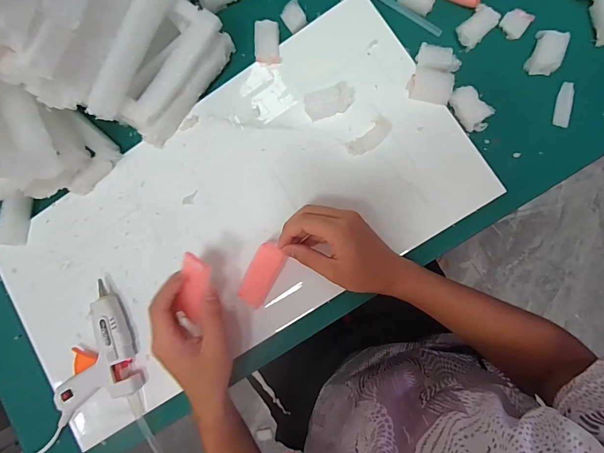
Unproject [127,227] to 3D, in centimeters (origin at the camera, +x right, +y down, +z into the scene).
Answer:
(-22.2, 0.2, 45.8)

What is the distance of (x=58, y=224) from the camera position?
47.0 cm

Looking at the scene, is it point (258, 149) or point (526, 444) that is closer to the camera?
point (526, 444)

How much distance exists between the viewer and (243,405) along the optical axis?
3.596 feet

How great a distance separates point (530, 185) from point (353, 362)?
1.086ft

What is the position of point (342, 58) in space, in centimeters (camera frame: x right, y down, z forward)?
(4.9, -20.3, 42.2)

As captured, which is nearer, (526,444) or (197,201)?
(526,444)

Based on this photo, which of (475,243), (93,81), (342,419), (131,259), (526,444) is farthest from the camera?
(475,243)

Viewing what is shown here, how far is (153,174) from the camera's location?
45.6cm

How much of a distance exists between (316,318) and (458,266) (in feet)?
2.598

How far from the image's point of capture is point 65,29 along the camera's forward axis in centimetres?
32.1

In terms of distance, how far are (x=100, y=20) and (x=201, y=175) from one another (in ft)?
0.590

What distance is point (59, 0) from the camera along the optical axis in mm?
308

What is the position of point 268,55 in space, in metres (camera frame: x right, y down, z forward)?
(-0.041, -0.212, 0.436)

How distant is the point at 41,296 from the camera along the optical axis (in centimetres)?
46.6

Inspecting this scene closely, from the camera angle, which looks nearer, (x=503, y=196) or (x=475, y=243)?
(x=503, y=196)

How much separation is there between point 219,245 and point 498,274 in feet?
3.021

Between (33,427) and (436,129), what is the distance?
60.7cm

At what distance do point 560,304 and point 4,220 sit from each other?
4.158 ft

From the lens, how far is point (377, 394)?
352 millimetres

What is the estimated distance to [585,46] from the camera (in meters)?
0.374

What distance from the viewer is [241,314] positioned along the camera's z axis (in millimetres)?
422

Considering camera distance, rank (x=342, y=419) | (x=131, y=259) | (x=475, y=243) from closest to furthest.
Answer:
(x=342, y=419) → (x=131, y=259) → (x=475, y=243)
